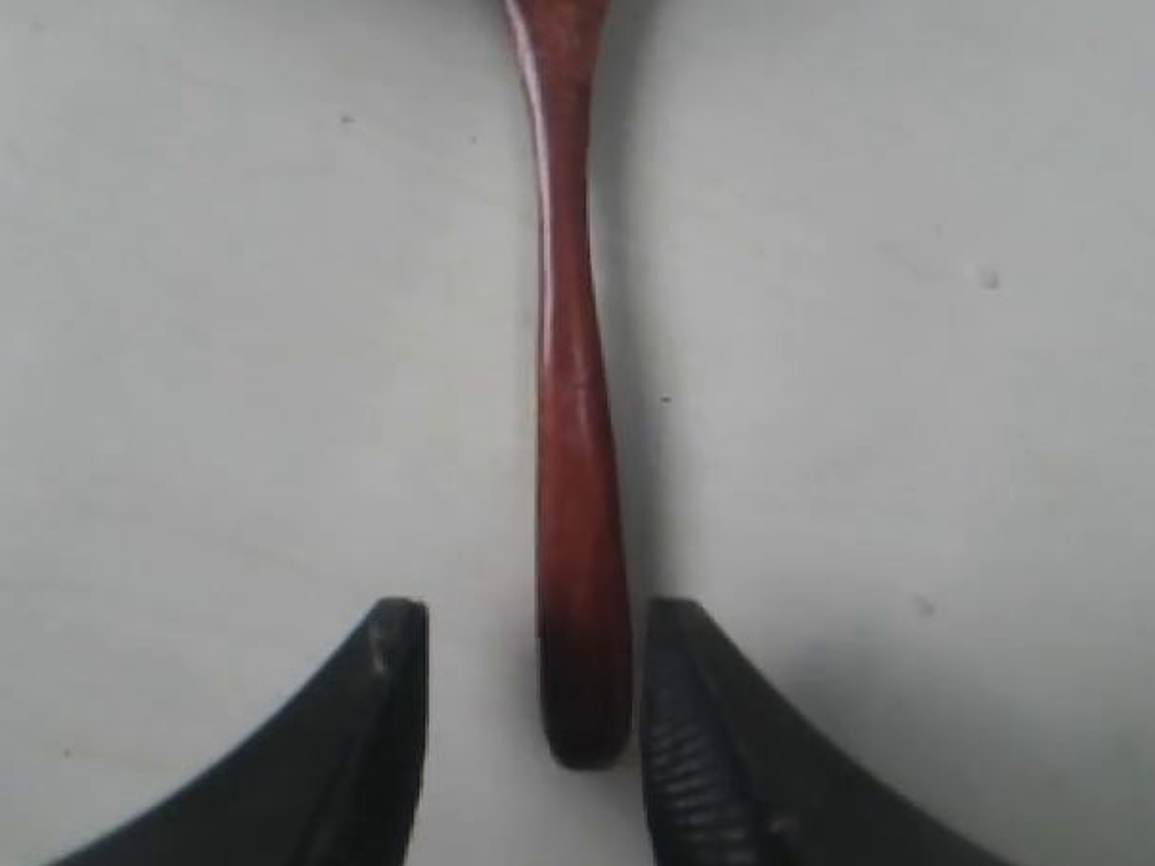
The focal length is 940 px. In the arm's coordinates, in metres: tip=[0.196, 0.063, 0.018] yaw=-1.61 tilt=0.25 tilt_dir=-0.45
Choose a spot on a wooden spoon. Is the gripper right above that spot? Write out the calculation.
Wooden spoon: at (556, 27)
Spot straight below the gripper: (523, 599)
Error right in the picture ≈ 0.004 m
Error up in the picture ≈ 0.085 m
Picture right, in the arm's axes = (cos(yaw), sin(yaw)) = (cos(-1.61), sin(-1.61)) = (-0.039, -0.999)
Picture up, in the arm's axes = (-sin(yaw), cos(yaw)) = (0.999, -0.039)
Move = error right * picture right + error up * picture up = 0.004 * (-0.039, -0.999) + 0.085 * (0.999, -0.039) = (0.085, -0.007) m
Goal = tip + move = (0.196, 0.063) + (0.085, -0.007) = (0.281, 0.056) m
Length of the move = sqrt(0.085^2 + (-0.007)^2) = 0.085 m
Lined up (within 0.02 m)? 0.085 >= 0.02, so no
